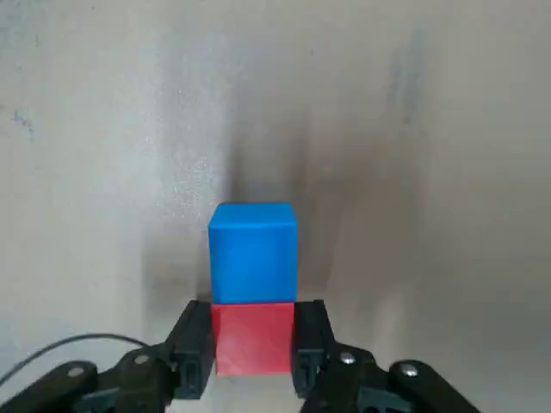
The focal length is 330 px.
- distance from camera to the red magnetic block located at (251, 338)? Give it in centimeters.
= 13.2
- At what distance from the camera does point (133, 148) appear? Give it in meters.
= 0.157
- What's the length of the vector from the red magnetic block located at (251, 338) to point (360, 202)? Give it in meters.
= 0.085
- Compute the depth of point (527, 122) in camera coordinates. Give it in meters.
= 0.169
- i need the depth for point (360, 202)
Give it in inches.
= 6.7
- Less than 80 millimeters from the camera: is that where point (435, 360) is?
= No.
